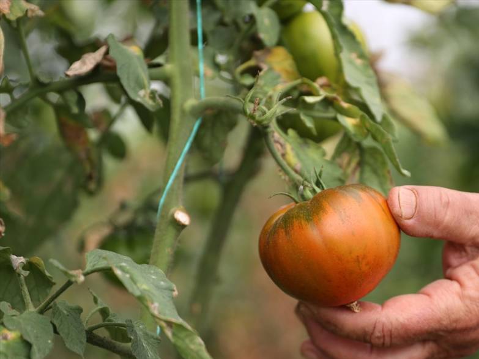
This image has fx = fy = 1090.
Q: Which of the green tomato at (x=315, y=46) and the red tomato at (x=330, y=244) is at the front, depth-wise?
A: red tomato
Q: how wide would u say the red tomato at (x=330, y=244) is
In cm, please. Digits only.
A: 7.4
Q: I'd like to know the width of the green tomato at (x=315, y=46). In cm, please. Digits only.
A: 5.1
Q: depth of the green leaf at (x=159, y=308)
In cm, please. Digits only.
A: 48.7
